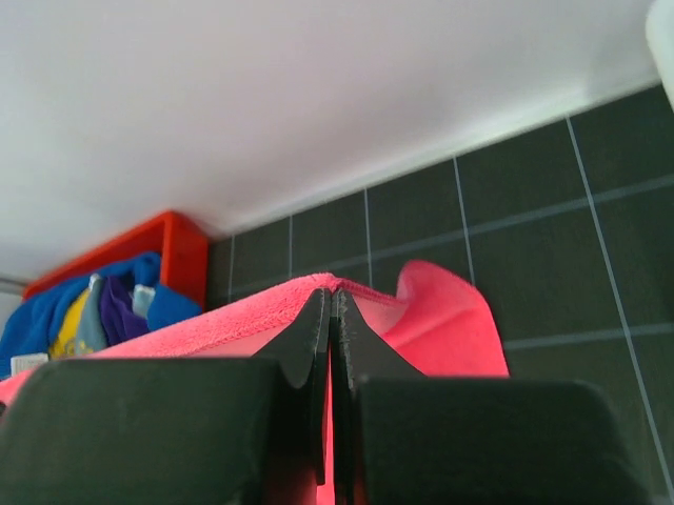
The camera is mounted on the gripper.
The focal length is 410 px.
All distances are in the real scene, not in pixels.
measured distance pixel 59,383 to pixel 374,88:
363 mm
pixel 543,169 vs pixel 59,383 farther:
pixel 543,169
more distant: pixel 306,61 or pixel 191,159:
pixel 191,159
